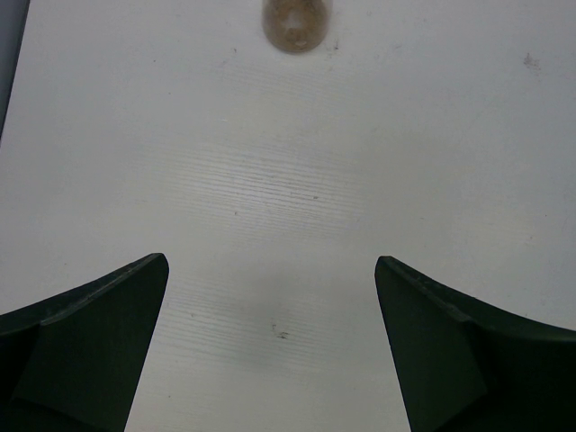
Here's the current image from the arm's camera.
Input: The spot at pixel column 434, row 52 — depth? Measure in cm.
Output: I'd say 33.6 cm.
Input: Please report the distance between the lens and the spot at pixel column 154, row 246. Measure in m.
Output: Approximately 0.318 m.
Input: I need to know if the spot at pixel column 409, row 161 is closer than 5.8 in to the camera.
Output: No.
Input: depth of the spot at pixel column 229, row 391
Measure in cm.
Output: It's roughly 31.6 cm from the lens.
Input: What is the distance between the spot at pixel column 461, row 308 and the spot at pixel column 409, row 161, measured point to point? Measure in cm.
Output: Approximately 26.7 cm.
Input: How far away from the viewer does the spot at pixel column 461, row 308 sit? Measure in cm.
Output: Somewhere near 8.7 cm.
